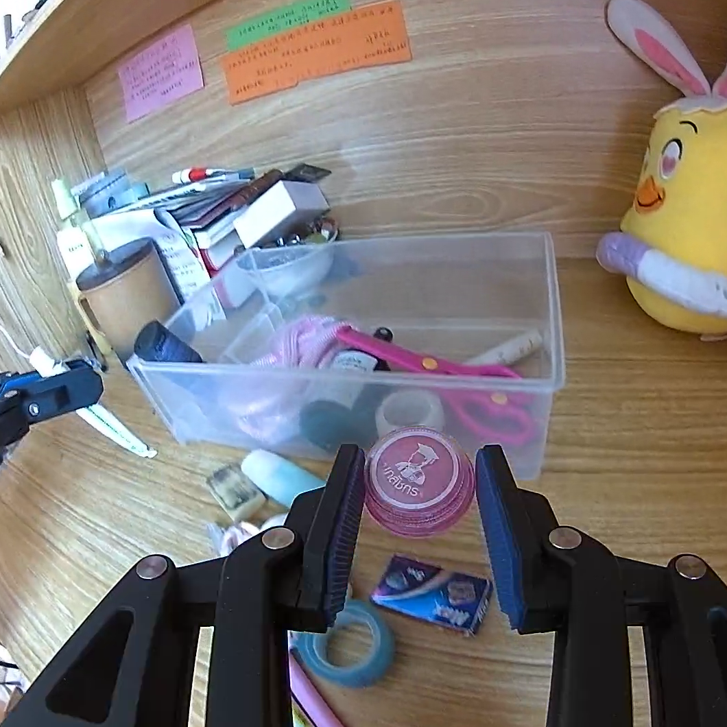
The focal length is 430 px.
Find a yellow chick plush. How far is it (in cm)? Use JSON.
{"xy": [706, 222], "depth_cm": 20.3}
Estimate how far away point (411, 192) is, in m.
0.400
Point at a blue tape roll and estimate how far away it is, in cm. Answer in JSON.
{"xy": [346, 647], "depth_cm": 15.3}
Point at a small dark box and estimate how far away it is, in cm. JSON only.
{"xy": [432, 592], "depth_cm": 16.5}
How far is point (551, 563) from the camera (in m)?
0.070
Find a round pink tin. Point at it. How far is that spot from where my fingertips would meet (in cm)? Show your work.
Where the fingertips would meet: pixel (420, 471), depth ≈ 12.9 cm
Round pink tin: pixel (418, 479), depth ≈ 11.0 cm
Forward = object depth - fingertip depth = 11.0 - 12.9 = -1.9 cm
Right of the fingertips ≈ -0.1 cm
Down from the fingertips ≈ -0.3 cm
Total distance = √(forward² + right² + down²) = √((-1.9)² + (-0.1)² + (-0.3)²) = 1.9 cm
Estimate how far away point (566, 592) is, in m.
0.063
